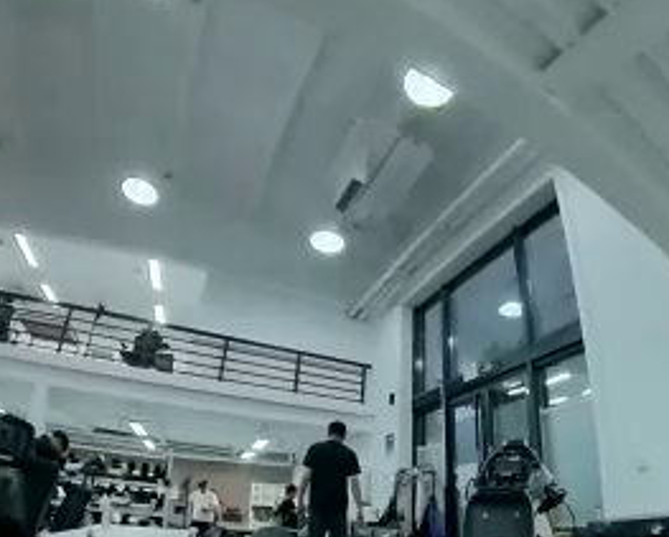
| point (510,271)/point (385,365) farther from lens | point (385,365) |
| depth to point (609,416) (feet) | 7.6 |
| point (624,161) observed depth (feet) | 4.8 |
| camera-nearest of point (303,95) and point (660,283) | point (660,283) |
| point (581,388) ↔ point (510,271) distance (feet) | 6.6 |
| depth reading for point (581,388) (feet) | 10.0 |
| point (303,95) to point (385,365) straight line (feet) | 13.8 |
